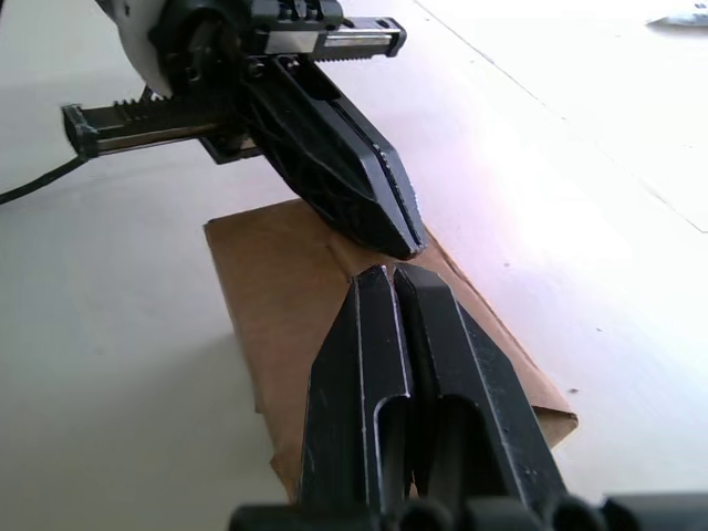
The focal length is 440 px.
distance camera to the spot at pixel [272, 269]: 12 centimetres
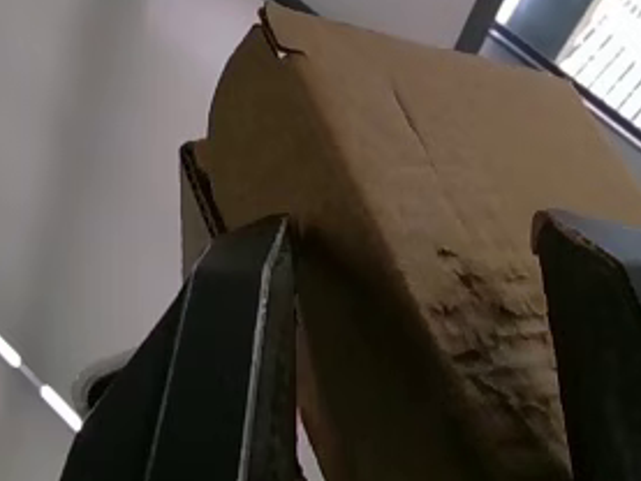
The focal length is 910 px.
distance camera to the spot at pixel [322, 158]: 11 centimetres
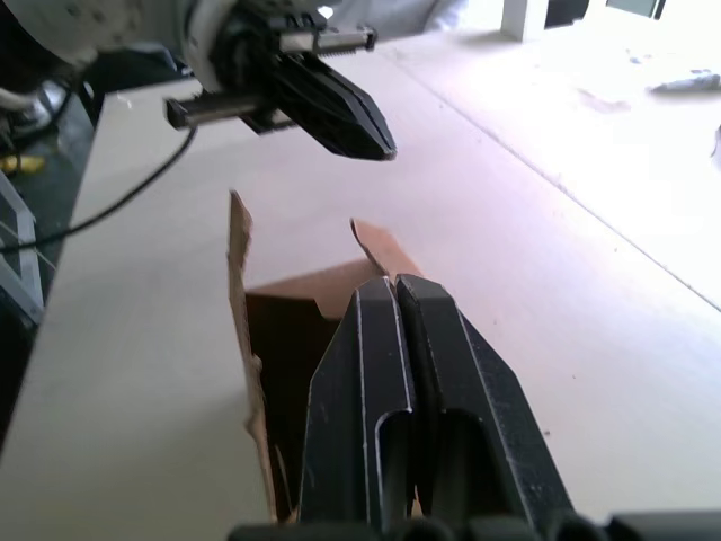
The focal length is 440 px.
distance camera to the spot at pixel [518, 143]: 40 centimetres
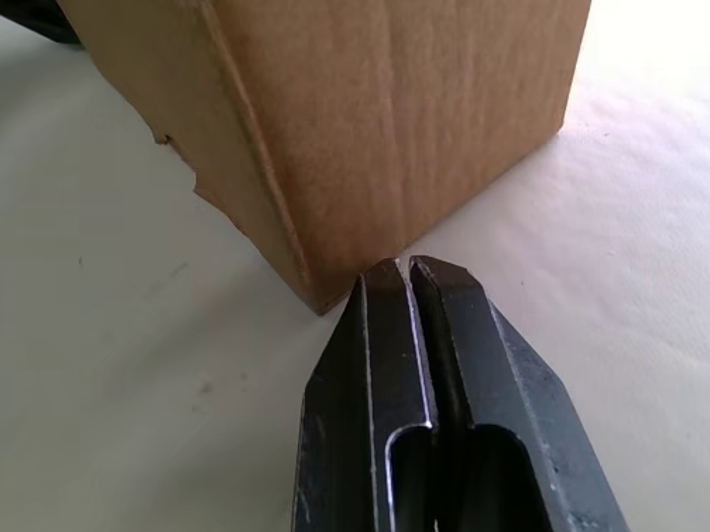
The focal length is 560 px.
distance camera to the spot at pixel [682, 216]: 11 centimetres
